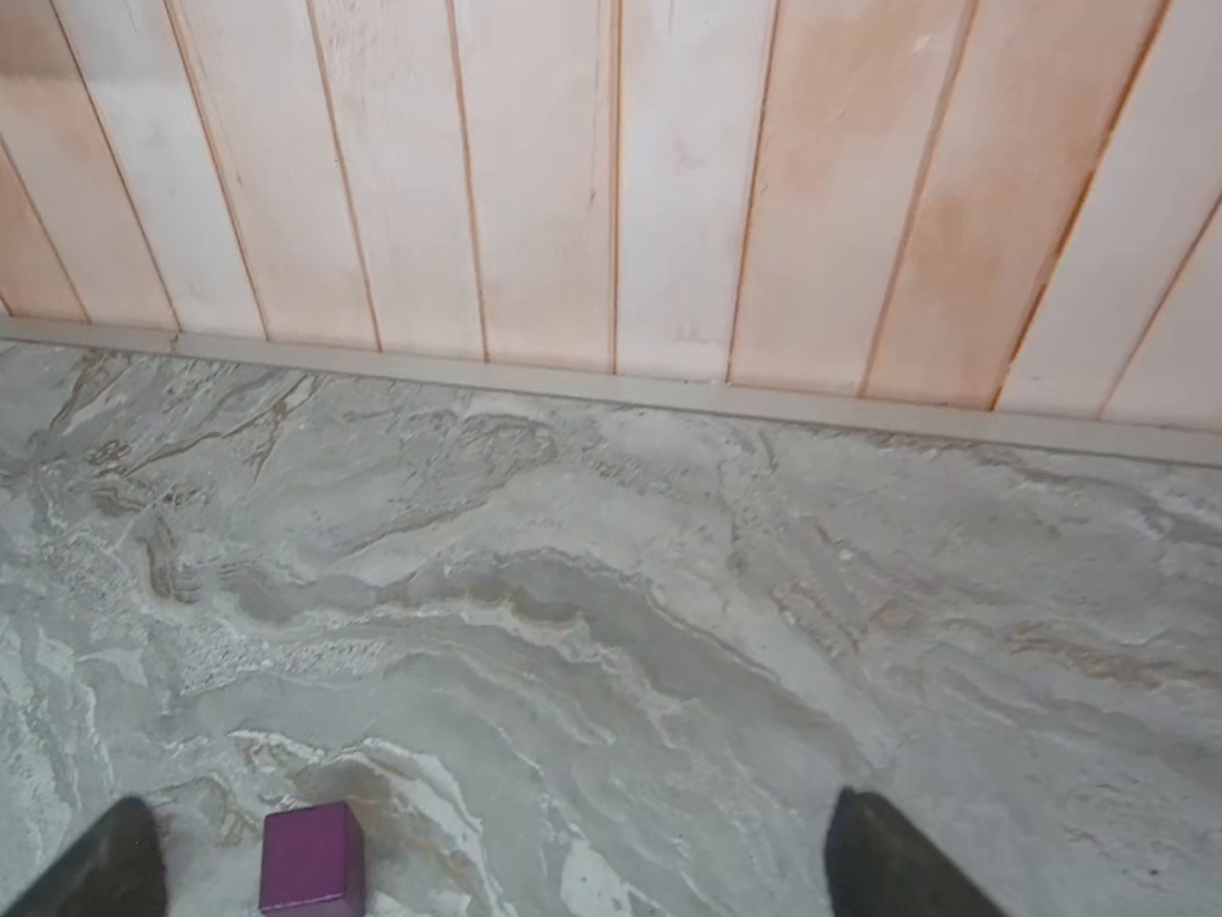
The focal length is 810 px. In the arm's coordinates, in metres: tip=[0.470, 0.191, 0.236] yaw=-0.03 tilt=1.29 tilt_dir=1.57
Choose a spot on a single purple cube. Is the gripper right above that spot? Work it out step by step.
Single purple cube: at (313, 863)
Spot straight below the gripper: below the picture
Offset right in the picture ~ -0.090 m
Offset up in the picture ~ 0.065 m
Picture right, in the arm's axes = (cos(yaw), sin(yaw)) = (cos(-0.03), sin(-0.03)) = (1.000, -0.030)
Picture up, in the arm's axes = (-sin(yaw), cos(yaw)) = (0.030, 1.000)
Move = offset right * picture right + offset up * picture up = -0.090 * (1.000, -0.030) + 0.065 * (0.030, 1.000) = (-0.088, 0.068) m
Goal = tip + move = (0.470, 0.191) + (-0.088, 0.068) = (0.382, 0.259) m
Distance to move = sqrt((-0.088)**2 + 0.068**2) = 0.111 m
Lined up (within 0.02 m)? 0.111 >= 0.02, so no
